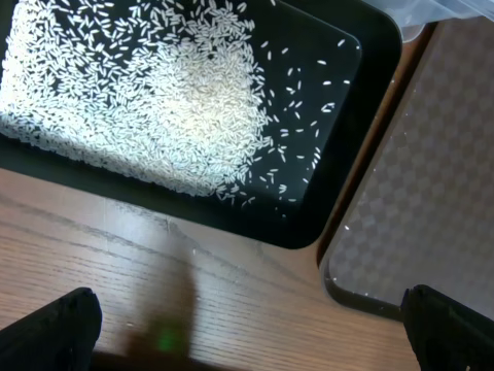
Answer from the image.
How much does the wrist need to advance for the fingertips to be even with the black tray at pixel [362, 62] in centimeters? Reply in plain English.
Something like 21.8cm.
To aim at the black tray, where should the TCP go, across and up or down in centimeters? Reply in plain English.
That's 9.3cm right and 4.3cm up.
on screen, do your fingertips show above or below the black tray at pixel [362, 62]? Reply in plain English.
The fingertips appear below the black tray at pixel [362, 62] in the image.
